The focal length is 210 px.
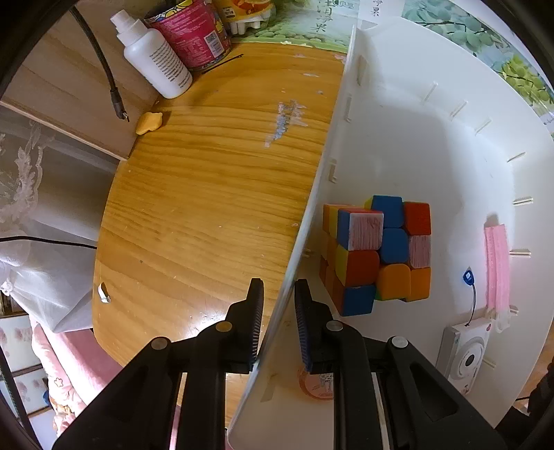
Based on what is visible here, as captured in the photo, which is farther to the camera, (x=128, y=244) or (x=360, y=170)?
(x=128, y=244)

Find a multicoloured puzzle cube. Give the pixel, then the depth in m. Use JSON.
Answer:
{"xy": [378, 253], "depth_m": 0.121}

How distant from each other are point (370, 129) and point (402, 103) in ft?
0.228

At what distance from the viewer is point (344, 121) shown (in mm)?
201

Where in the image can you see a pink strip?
(496, 266)

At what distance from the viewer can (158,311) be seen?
221 mm

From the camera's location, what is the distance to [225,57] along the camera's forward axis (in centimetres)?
23.8

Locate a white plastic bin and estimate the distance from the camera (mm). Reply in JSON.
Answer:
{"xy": [433, 145], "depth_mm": 184}

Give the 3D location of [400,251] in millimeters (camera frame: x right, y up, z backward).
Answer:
(77, -13, -119)

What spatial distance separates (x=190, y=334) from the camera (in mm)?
213

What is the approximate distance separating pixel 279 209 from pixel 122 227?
8.70 inches

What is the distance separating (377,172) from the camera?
0.635 feet

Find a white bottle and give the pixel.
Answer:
(153, 58)

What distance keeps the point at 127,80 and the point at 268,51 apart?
207mm

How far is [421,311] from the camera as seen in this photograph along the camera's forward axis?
17.4 cm

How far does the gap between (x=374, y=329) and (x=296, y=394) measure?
4.25 inches

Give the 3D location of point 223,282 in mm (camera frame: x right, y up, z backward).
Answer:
(-57, -53, -212)

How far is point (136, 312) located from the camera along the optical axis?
22.6 cm

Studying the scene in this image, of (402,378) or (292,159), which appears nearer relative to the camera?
(402,378)

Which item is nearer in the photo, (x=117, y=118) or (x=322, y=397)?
(x=322, y=397)

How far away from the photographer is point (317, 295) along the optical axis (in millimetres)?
188
